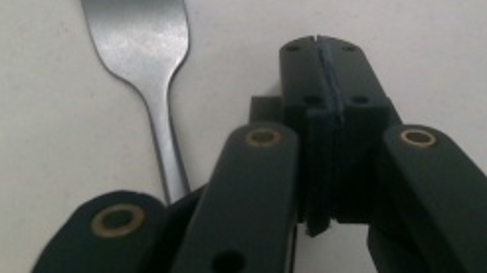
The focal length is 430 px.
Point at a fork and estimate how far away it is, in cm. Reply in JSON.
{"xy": [133, 6], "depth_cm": 10.6}
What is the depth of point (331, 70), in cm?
9.3
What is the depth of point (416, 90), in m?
0.119
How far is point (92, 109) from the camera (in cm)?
10.3
